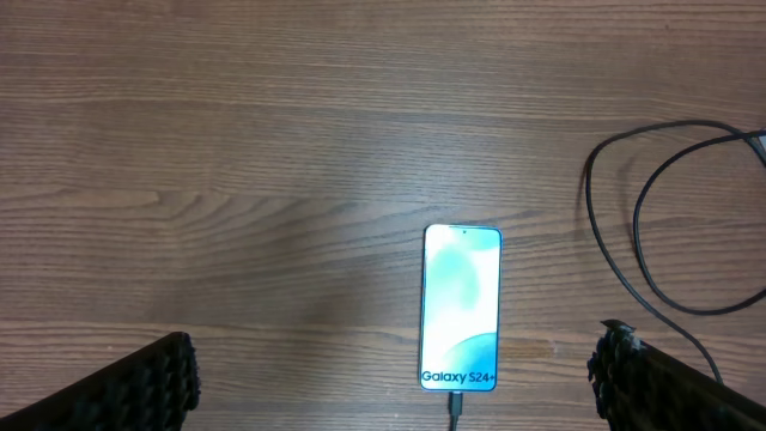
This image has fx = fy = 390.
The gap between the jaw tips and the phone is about 11.5in.
